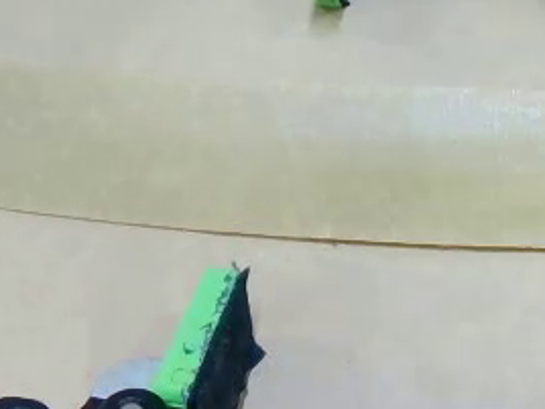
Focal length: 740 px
* **measured depth of the tape located at (413,157) (cm):** 17.7
* **further back: pixel (55,80) or pixel (458,235):** pixel (55,80)
* **measured depth of pixel (275,163) (cm):** 18.2
* **depth difference (pixel (297,35) farther than pixel (293,387)) (cm):** 5.9
* **depth of pixel (230,163) (cm):** 18.4
* **depth of pixel (151,173) (cm):** 18.5
* **Euclidean distance the tape located at (413,157) to pixel (458,235) (cm):** 2.4
